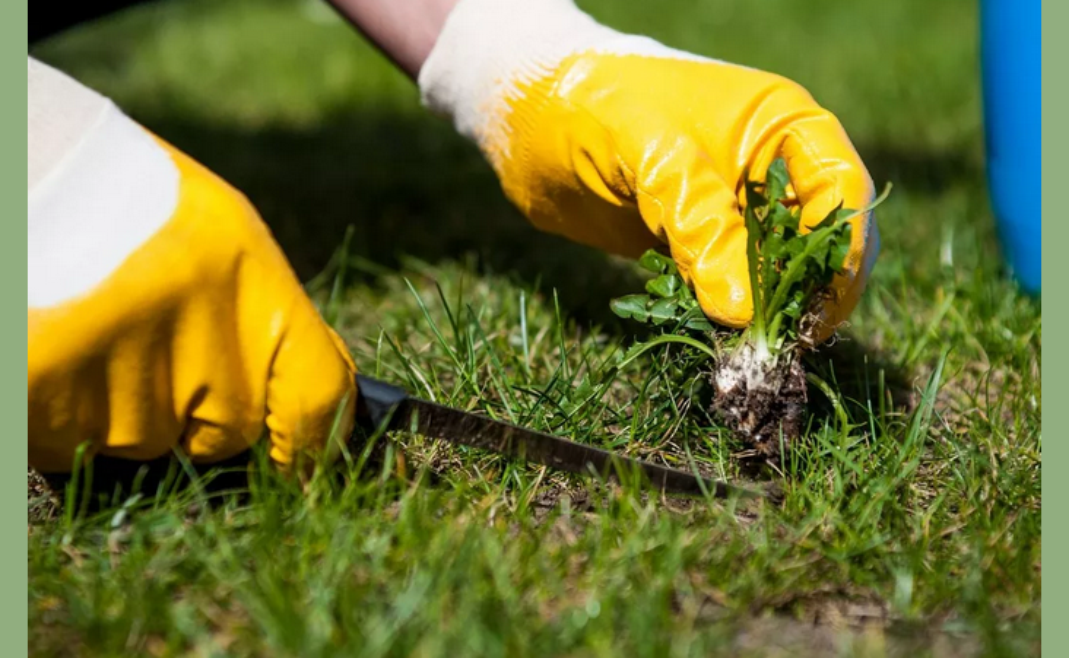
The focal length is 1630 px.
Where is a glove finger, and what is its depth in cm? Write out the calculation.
Location: (824, 193)
Endpoints: (812, 111), (856, 304)
Span in the image = sqrt((856 - 812)**2 + (304 - 111)**2) = 198 px
True span ~ 7.1 cm
Depth = focal length * true span / span in the image = 1630 * 7.1 / 198 = 58.4 cm
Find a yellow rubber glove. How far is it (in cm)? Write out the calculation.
Location: (159, 302)
Endpoints: (31, 60), (282, 466)
Span in the image = sqrt((282 - 31)**2 + (466 - 60)**2) = 477 px
True span ~ 15.4 cm
Depth = focal length * true span / span in the image = 1630 * 15.4 / 477 = 52.6 cm
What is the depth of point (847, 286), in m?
0.582
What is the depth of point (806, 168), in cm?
59.2
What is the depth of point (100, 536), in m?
0.534
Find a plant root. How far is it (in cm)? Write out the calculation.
Location: (761, 399)
Endpoints: (741, 347), (782, 451)
Span in the image = sqrt((782 - 741)**2 + (451 - 347)**2) = 112 px
True span ~ 3.9 cm
Depth = focal length * true span / span in the image = 1630 * 3.9 / 112 = 56.8 cm
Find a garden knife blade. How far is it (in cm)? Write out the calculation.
Location: (517, 439)
Endpoints: (359, 401), (760, 495)
Span in the image = sqrt((760 - 359)**2 + (495 - 401)**2) = 412 px
True span ~ 14.2 cm
Depth = focal length * true span / span in the image = 1630 * 14.2 / 412 = 56.2 cm
